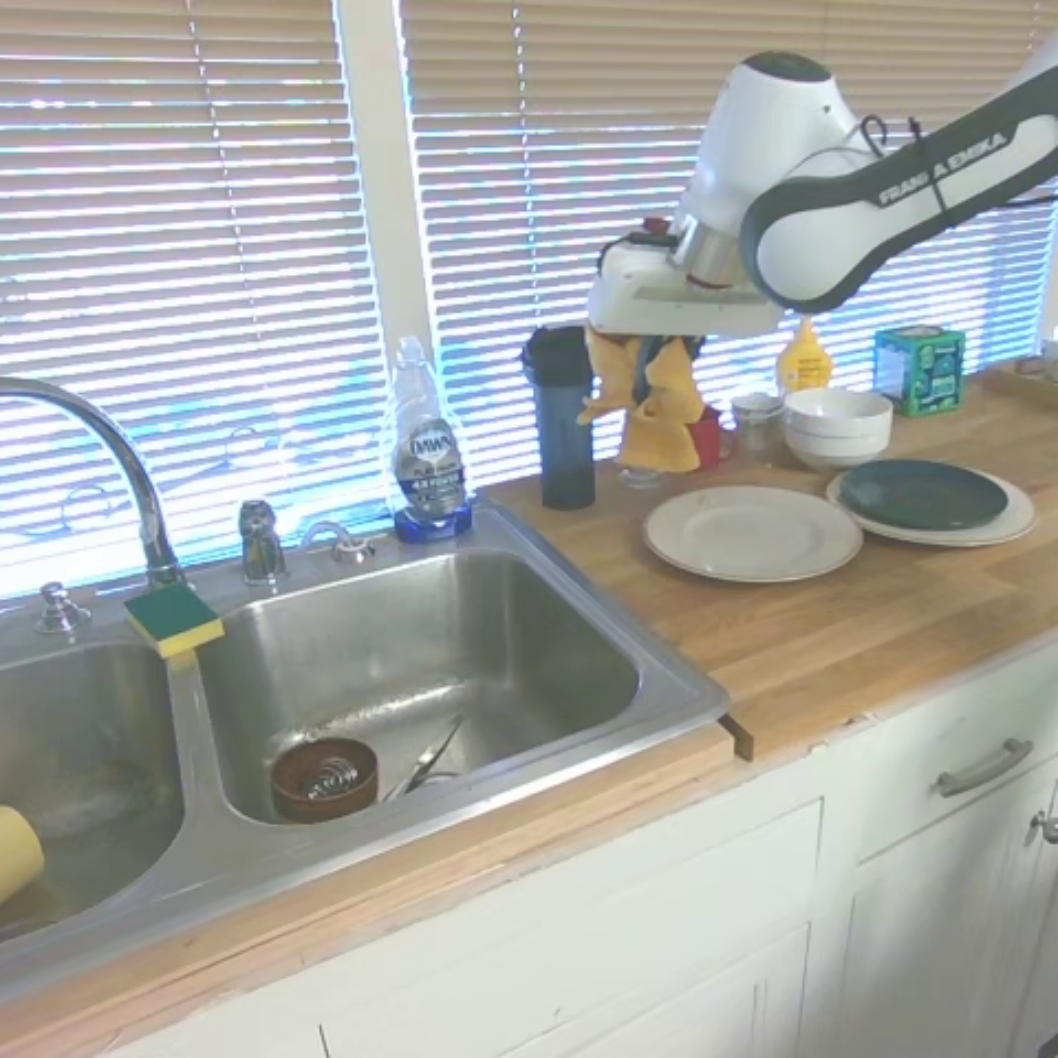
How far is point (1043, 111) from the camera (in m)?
0.54
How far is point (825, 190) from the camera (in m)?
0.61
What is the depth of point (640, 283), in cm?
77.7
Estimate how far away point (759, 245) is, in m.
0.64
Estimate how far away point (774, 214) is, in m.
0.62
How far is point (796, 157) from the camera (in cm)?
69.1
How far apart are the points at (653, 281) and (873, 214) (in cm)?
23.0
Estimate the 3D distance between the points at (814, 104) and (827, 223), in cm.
12.0
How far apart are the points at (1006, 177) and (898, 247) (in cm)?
7.8
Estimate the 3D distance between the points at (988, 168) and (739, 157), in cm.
20.0
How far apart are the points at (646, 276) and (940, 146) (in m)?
0.28
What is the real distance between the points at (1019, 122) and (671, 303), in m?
0.33
